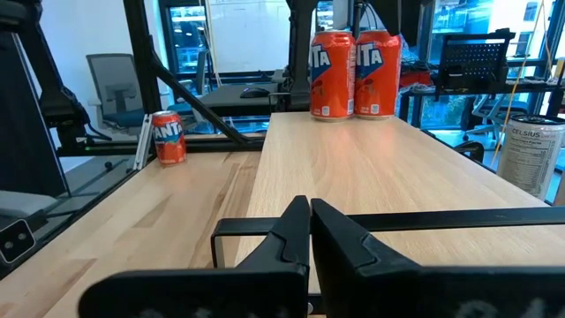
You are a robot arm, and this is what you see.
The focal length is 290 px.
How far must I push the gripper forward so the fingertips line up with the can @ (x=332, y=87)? About 31.9 cm
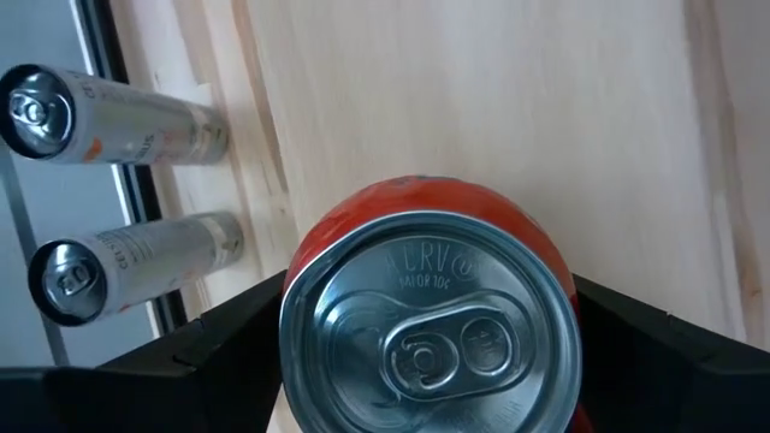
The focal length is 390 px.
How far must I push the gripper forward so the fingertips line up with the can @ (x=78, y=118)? About 13.1 cm
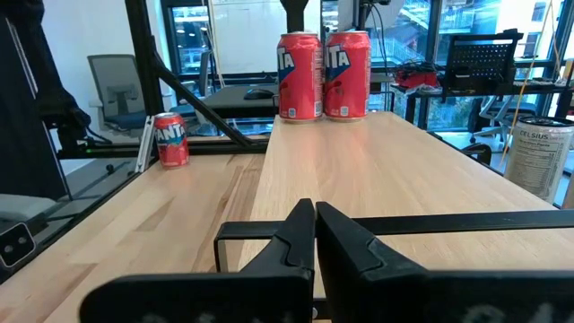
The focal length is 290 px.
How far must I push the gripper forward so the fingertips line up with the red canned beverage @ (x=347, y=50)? About 31.9 cm
